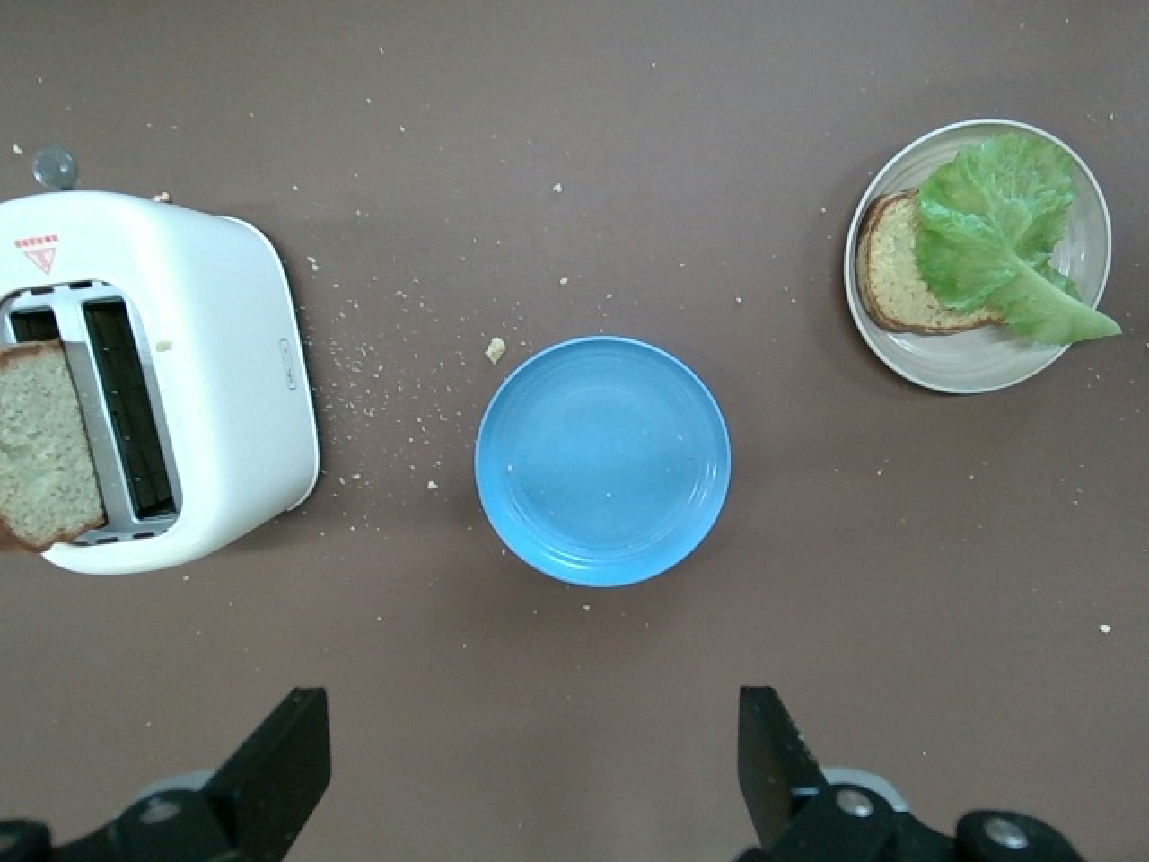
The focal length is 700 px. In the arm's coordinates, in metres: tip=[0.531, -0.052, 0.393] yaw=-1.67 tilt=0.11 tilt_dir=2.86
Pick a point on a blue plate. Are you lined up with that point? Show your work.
Blue plate: pixel (600, 457)
Going straight down, the gripper lands at: (577, 419)
Offset right in the picture ≈ 0.018 m
Offset up in the picture ≈ -0.030 m
Picture right, in the arm's axes = (cos(yaw), sin(yaw)) = (cos(-1.67), sin(-1.67)) = (-0.099, -0.995)
Picture up, in the arm's axes = (-sin(yaw), cos(yaw)) = (0.995, -0.099)
Move = offset right × picture right + offset up × picture up = 0.018 × (-0.099, -0.995) + (-0.030) × (0.995, -0.099) = (-0.032, -0.015) m
Target = tip + move = (0.531, -0.052) + (-0.032, -0.015) = (0.499, -0.067) m
Length of the move = √((-0.032)² + (-0.015)²) = 0.035 m
Lined up (within 0.02 m)? 0.035 ≥ 0.02, so no
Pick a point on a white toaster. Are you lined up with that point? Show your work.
White toaster: pixel (201, 340)
Going straight down, the gripper lands at: (577, 419)
Offset right in the picture ≈ -0.213 m
Offset up in the picture ≈ 0.075 m
Picture right, in the arm's axes = (cos(yaw), sin(yaw)) = (cos(-1.67), sin(-1.67)) = (-0.099, -0.995)
Picture up, in the arm's axes = (-sin(yaw), cos(yaw)) = (0.995, -0.099)
Move = offset right × picture right + offset up × picture up = -0.213 × (-0.099, -0.995) + 0.075 × (0.995, -0.099) = (0.096, 0.205) m
Target = tip + move = (0.531, -0.052) + (0.096, 0.205) = (0.627, 0.153) m
Length of the move = √(0.096² + 0.205²) = 0.226 m
Lined up (within 0.02 m)? 0.226 ≥ 0.02, so no
